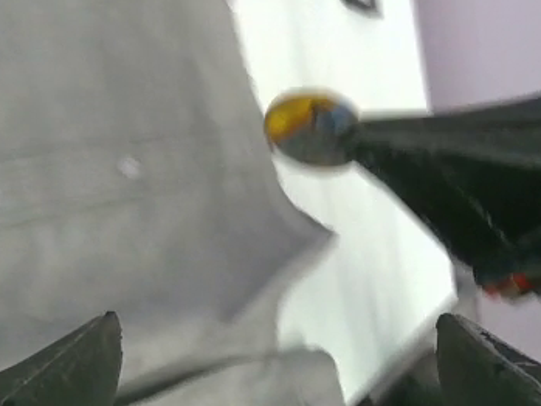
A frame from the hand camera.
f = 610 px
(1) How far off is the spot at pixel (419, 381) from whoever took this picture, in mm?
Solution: 594 mm or so.
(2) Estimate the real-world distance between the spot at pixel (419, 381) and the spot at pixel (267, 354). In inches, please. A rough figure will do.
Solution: About 10 in apart.
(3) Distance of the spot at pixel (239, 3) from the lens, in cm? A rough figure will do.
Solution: Around 45 cm.
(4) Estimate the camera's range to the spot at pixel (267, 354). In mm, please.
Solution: I'd estimate 418 mm.
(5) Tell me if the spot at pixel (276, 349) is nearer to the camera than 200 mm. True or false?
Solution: false
